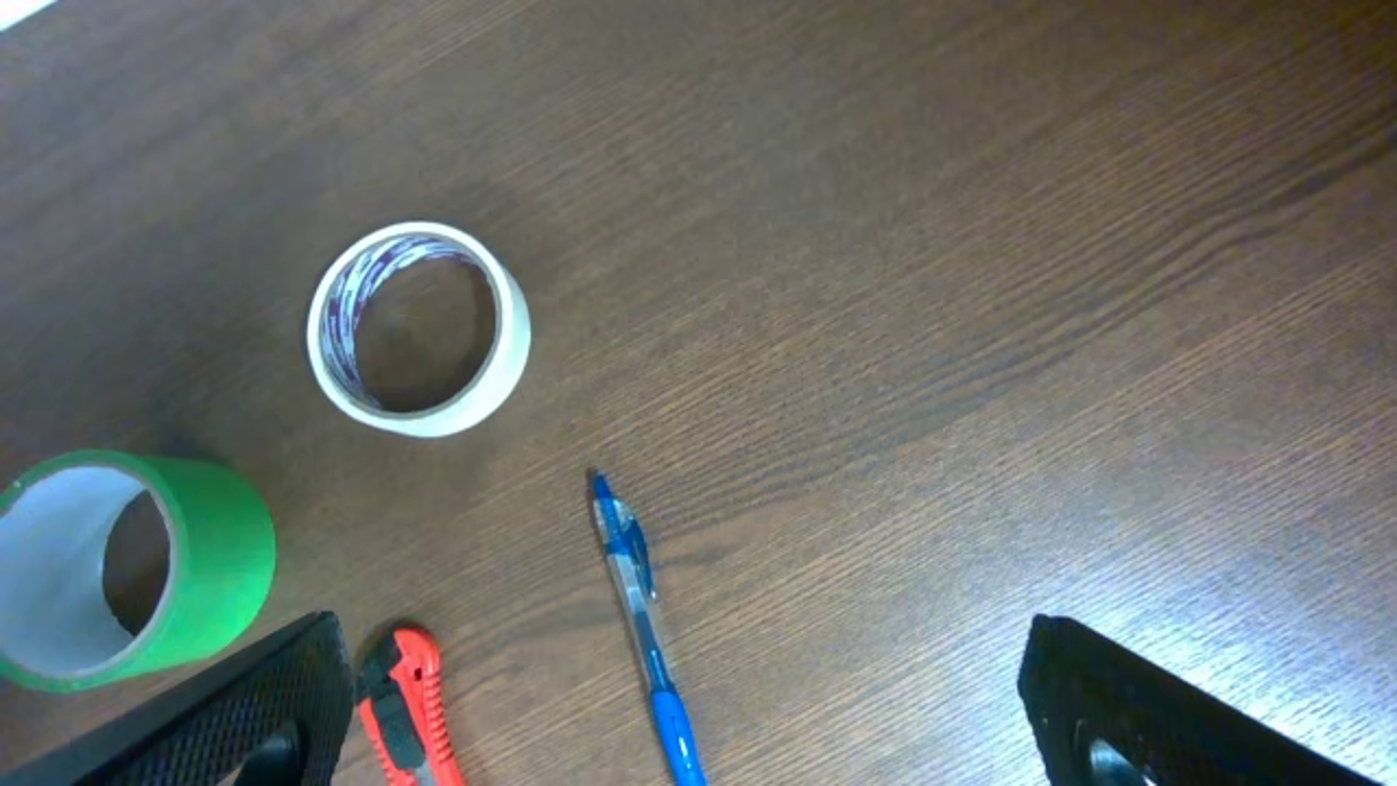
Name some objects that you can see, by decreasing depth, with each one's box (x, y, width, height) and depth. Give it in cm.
- white tape roll: [306, 223, 224, 216]; 30.9 cm
- blue pen: [592, 472, 115, 314]; 29.1 cm
- green tape roll: [0, 450, 275, 242]; 28.2 cm

